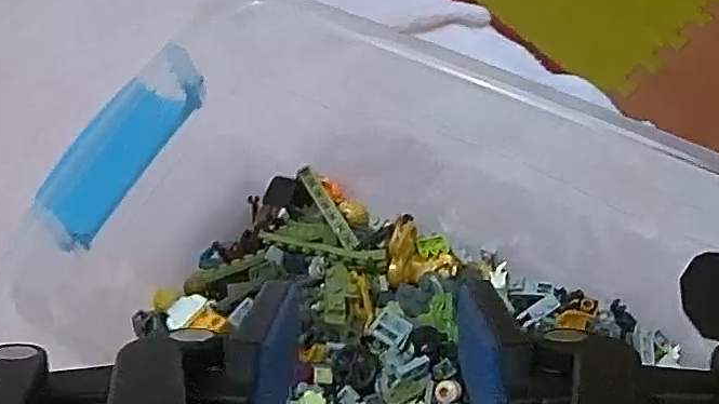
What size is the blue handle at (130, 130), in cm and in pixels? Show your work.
Real span ~ 9.4 cm
Opposite edges: (51, 231), (190, 56)
Apparent span = sqrt((190 - 51)**2 + (231 - 56)**2) = 223 px
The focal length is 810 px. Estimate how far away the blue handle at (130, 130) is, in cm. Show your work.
Depth = focal length * real span / apparent span = 810 * 9.4 / 223 = 34.1 cm
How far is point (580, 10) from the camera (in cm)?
112.7
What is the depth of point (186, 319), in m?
0.349
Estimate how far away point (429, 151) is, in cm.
38.9
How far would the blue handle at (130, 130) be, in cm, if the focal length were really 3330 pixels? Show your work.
Depth = focal length * real span / apparent span = 3330 * 9.4 / 223 = 140.4 cm
